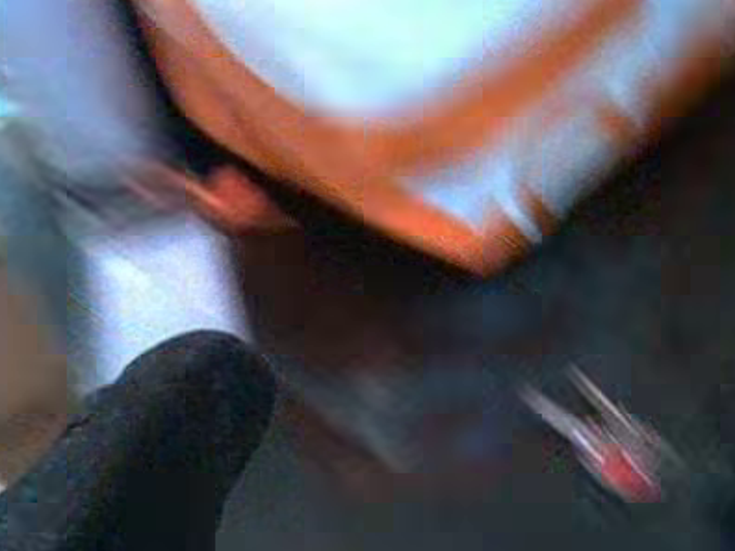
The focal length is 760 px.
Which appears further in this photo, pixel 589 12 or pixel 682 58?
pixel 682 58

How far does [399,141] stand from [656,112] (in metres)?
0.126

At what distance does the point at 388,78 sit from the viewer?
0.803ft

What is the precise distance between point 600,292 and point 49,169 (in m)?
0.242

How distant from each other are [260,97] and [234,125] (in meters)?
0.044

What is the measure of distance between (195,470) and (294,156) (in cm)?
22.3

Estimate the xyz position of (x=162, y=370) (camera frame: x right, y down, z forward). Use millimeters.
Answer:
(-22, 10, 83)

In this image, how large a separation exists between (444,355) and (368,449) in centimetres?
4.5

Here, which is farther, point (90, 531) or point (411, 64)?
point (411, 64)

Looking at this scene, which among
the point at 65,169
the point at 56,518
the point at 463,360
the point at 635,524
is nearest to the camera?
the point at 56,518

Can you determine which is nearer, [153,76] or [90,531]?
[90,531]

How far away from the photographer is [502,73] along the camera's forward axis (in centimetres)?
25.0

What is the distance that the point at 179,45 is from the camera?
286 millimetres

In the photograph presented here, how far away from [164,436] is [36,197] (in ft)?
0.968

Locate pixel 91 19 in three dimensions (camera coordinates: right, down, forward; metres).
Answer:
(-0.108, -0.101, 0.315)

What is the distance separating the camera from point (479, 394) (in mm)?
259

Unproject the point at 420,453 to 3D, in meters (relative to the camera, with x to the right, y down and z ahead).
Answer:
(0.018, 0.059, 0.249)

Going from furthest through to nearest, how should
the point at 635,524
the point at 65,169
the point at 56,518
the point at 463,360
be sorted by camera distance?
the point at 65,169
the point at 463,360
the point at 635,524
the point at 56,518

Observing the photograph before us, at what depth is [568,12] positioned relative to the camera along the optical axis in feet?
0.809

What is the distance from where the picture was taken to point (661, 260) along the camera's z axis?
0.282 metres

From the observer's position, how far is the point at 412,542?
0.231 metres

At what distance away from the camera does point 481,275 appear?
0.291 m

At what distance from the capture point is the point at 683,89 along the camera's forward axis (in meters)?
0.324
